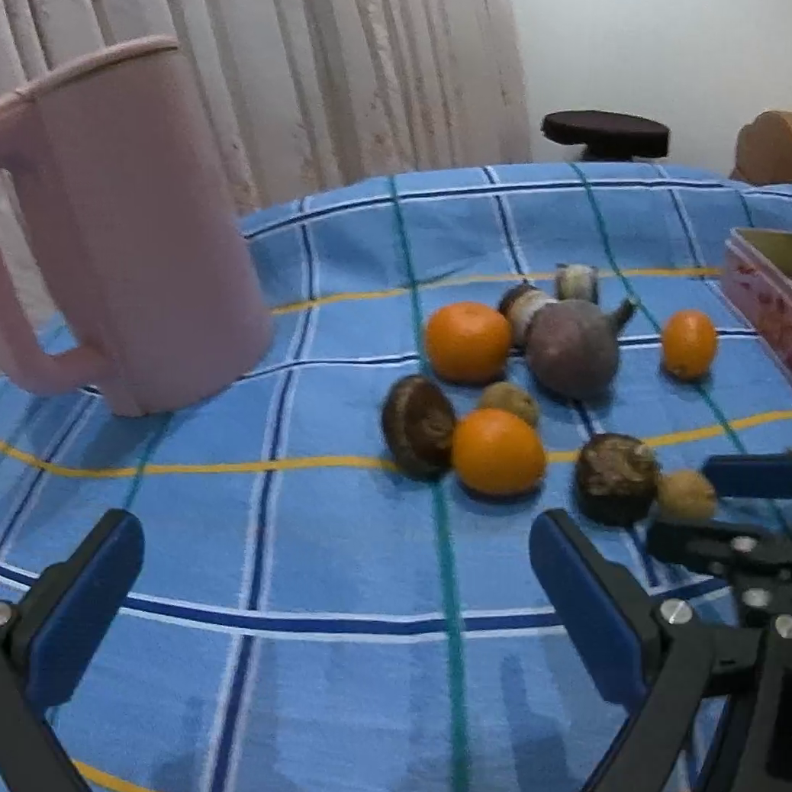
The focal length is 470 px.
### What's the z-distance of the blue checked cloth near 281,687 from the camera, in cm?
13.6 centimetres from the camera.

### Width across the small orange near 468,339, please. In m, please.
Around 0.044 metres, I'd say.

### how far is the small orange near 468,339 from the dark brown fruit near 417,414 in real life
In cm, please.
My estimate is 5.4 centimetres.

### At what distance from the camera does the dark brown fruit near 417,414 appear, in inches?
That's 7.7 inches.

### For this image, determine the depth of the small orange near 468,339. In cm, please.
Close to 22.4 centimetres.

